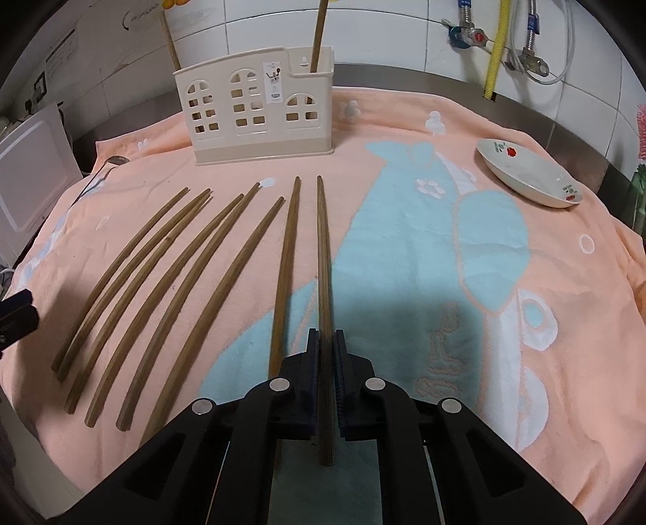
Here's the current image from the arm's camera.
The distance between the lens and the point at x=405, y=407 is 63mm.
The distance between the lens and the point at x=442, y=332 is 129mm.
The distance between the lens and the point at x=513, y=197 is 230mm.
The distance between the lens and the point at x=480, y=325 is 130mm.
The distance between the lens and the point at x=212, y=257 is 173mm.
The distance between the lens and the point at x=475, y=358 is 117mm.
